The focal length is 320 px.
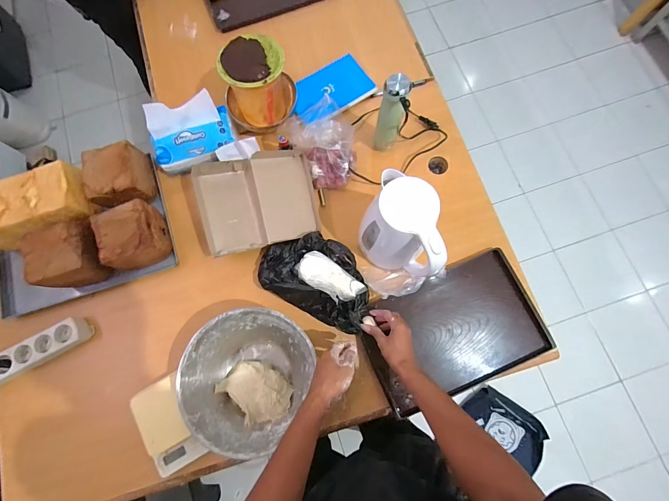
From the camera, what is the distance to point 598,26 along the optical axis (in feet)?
5.192

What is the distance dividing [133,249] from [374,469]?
0.590 metres

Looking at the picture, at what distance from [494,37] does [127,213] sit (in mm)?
1931

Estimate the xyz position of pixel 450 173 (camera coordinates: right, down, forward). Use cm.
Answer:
(27.8, -18.3, 76.7)

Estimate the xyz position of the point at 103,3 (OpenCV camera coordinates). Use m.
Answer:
(-0.669, -0.714, 0.922)

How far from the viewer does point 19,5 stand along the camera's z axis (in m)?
1.707

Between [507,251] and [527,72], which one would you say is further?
[527,72]

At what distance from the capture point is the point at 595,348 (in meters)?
1.321

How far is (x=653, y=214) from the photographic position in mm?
1379

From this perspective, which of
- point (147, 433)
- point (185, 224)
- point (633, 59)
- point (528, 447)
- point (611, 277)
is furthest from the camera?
point (633, 59)

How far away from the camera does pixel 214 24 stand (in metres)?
0.869

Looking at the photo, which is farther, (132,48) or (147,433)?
(132,48)

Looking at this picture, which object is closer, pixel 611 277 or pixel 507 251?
pixel 507 251

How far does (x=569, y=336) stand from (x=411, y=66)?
127.5 centimetres

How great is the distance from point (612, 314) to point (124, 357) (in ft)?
5.683

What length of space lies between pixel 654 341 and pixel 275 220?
161.7 centimetres

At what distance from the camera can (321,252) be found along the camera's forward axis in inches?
27.93

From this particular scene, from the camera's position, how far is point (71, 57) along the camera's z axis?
167.9 cm

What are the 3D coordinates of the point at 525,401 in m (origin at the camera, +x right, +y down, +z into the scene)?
(0.777, 0.617, 1.302)

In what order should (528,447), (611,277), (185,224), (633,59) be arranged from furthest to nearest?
(633,59) > (611,277) > (528,447) > (185,224)

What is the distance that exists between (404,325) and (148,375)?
1.809 feet

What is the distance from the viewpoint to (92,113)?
157.7 cm

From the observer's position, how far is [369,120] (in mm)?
811
